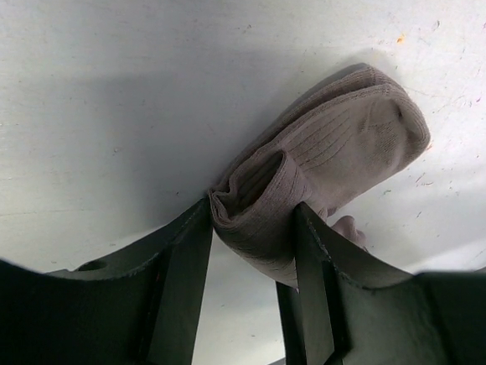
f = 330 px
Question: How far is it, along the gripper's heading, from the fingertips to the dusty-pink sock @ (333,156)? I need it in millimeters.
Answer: 21 mm

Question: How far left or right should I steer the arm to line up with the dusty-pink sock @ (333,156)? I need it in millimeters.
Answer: 38 mm right

